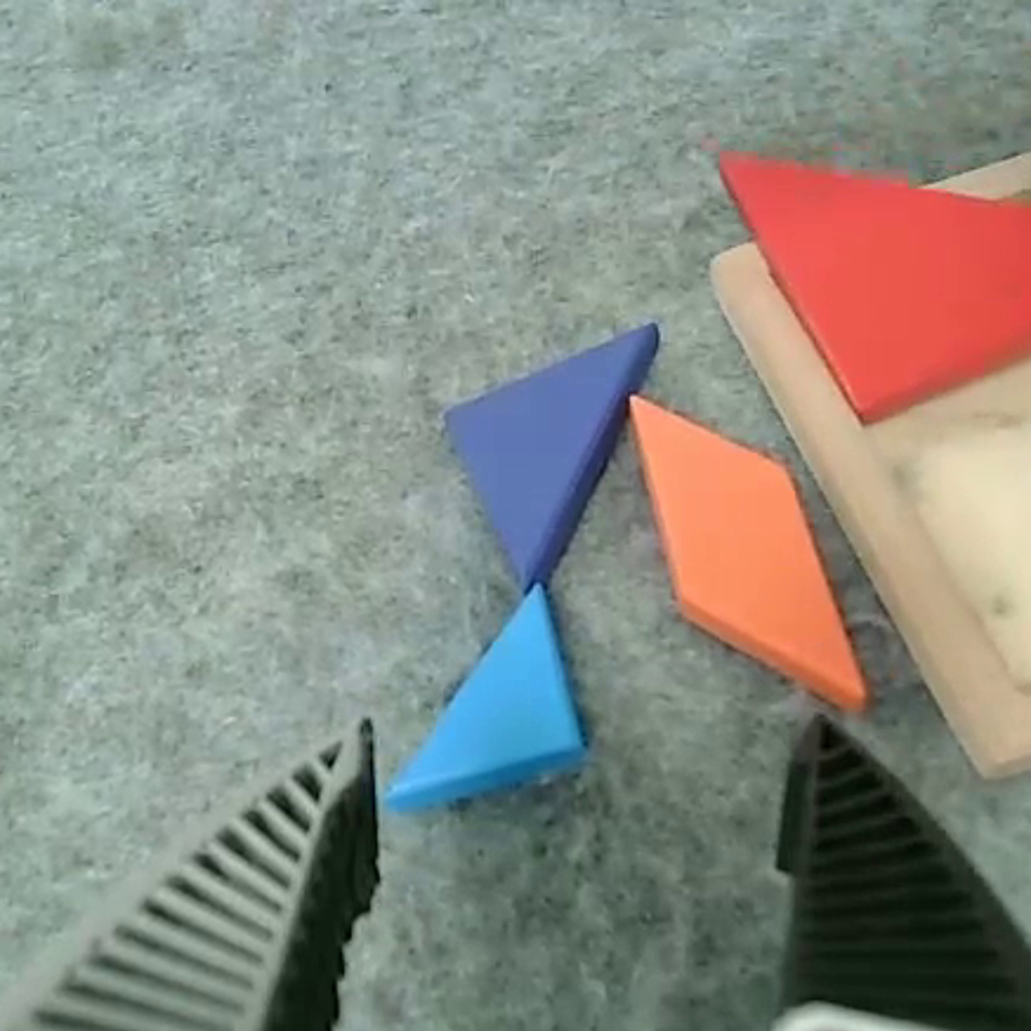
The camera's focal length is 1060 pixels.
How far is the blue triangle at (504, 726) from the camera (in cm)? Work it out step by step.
True size ≈ 2.3 cm
Edge pixels: (457, 692), (563, 770)
Size in the image = √((563 − 457)² + (770 − 692)²) = 132 px
Distance from the camera = focal length × true size / size in the image = 1060 × 2.3 / 132 = 18.5 cm
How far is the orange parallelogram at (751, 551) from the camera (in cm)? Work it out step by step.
True size ≈ 2.7 cm
Edge pixels: (670, 581), (810, 531)
Size in the image = √((810 − 670)² + (581 − 531)²) = 149 px
Distance from the camera = focal length × true size / size in the image = 1060 × 2.7 / 149 = 19.2 cm
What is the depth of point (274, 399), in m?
0.237
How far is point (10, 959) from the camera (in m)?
0.185
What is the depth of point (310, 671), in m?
0.201
